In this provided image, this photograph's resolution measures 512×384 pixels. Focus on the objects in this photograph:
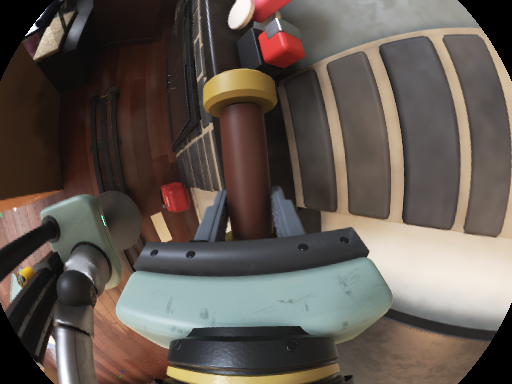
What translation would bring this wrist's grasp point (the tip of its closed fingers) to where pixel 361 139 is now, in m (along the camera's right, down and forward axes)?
(0.147, -0.075, 0.023)

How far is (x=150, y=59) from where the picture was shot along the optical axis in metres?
0.98

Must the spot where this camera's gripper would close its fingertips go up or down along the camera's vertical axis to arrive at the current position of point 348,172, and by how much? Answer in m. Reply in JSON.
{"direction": "up", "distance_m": 0.033}

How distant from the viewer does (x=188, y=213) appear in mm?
1369

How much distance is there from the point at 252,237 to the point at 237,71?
5.27 inches

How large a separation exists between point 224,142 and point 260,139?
30mm

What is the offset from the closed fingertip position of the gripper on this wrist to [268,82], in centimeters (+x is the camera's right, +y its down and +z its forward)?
(1.6, -9.4, -4.8)

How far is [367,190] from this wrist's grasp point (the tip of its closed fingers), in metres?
0.17

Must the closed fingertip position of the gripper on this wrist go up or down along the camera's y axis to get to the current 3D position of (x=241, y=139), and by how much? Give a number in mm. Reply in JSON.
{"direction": "up", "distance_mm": 46}

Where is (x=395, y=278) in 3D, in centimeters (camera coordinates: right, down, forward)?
(29.4, 18.2, 23.4)

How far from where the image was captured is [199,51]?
50.9 centimetres

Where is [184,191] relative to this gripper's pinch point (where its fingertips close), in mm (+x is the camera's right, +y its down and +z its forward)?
(-409, -8, 752)

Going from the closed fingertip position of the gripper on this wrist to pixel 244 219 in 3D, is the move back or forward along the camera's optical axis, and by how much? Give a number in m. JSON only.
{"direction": "back", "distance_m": 0.028}

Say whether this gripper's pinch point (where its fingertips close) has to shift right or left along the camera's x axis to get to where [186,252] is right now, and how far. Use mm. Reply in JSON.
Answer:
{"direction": "left", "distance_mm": 26}

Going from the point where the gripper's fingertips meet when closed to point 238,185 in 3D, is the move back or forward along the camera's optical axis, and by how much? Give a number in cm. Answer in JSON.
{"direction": "back", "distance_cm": 3.2}

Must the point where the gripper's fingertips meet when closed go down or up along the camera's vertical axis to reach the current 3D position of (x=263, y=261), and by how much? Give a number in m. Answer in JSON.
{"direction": "down", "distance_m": 0.023}

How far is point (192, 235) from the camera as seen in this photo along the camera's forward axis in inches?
55.05

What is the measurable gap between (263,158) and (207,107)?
0.217 feet

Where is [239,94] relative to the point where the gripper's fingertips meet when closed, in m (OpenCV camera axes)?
(-0.006, -0.077, -0.054)

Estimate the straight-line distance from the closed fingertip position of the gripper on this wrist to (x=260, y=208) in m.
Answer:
0.03
